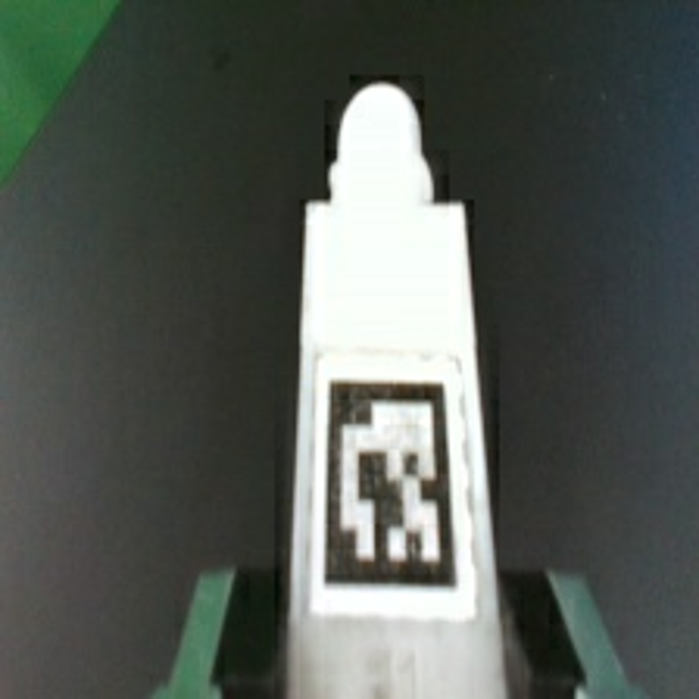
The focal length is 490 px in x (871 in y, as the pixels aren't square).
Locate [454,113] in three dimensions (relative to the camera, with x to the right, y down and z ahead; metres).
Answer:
(0.031, -0.040, 0.152)

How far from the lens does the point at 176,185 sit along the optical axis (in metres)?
0.140

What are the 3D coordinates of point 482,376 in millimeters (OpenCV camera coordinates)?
(31, 4, 121)

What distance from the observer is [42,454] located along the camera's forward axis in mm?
112

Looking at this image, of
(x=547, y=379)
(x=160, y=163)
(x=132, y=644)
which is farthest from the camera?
(x=160, y=163)

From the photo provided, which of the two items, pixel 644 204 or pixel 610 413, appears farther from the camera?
pixel 644 204

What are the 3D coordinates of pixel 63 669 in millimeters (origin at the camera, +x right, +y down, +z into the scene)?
(-57, 36, 97)

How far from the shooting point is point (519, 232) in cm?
13.7

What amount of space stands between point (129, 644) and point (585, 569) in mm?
95

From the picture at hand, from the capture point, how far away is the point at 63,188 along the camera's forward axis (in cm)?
13.9

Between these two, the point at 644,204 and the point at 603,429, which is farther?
the point at 644,204

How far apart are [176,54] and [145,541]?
0.093 metres

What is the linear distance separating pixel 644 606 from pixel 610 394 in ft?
0.096

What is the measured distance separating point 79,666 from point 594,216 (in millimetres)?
140

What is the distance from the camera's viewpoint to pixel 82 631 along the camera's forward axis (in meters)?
0.100

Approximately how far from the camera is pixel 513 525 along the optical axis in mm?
109

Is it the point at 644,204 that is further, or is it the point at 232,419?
the point at 644,204

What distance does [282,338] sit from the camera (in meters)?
0.124

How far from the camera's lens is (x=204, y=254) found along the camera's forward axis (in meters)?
0.132

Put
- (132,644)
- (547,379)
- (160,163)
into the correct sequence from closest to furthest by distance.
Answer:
(132,644), (547,379), (160,163)

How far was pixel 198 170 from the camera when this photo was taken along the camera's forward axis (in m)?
0.142

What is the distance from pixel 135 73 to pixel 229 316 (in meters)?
0.064
